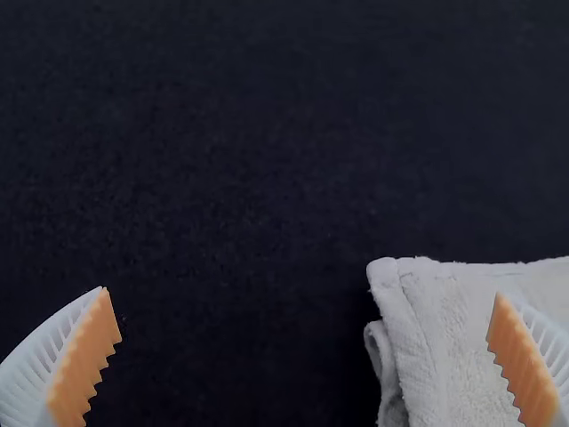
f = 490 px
the surface at column 268, row 302 camera depth:
21 centimeters.
the surface at column 216, row 186 distance to camera:
23 centimeters.
the surface at column 330, row 291 depth estimate:
21 centimeters.
3D distance between the surface at column 268, row 302 and the surface at column 33, row 149:
14 centimeters.
the surface at column 204, row 160 depth estimate:
23 centimeters.
closer one (the surface at column 365, row 187, the surface at column 273, row 274):
The surface at column 273, row 274.
Distance (the surface at column 216, row 186, the surface at column 273, row 274):
5 centimeters.
